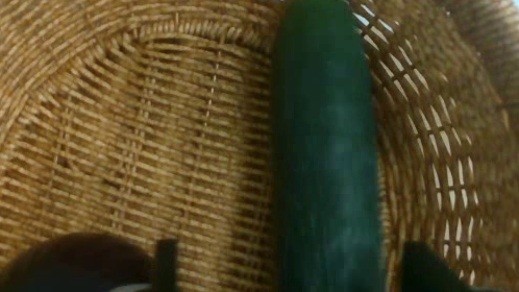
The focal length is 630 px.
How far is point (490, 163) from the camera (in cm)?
21.9
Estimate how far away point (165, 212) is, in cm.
27.2
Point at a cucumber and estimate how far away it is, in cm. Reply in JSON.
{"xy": [323, 126], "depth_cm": 23.4}
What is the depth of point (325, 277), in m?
0.222
